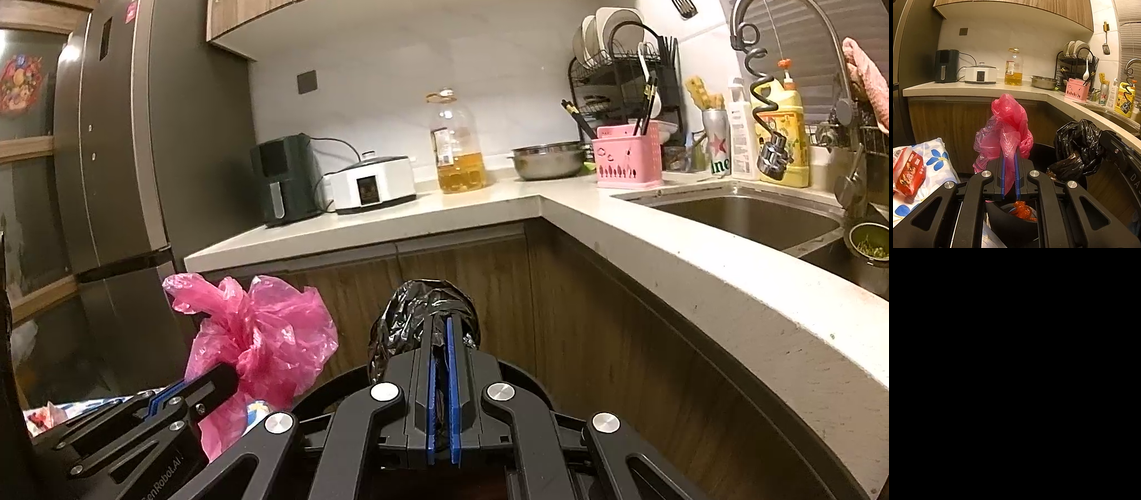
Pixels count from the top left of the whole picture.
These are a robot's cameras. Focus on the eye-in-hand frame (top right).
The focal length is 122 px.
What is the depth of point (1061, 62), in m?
1.174
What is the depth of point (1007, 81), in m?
1.017
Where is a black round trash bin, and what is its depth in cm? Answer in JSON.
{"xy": [1042, 149], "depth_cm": 32.0}
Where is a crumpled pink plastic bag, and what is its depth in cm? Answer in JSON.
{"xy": [1008, 128], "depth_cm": 12.7}
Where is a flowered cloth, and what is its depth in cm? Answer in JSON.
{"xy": [937, 169], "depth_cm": 28.0}
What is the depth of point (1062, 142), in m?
0.170
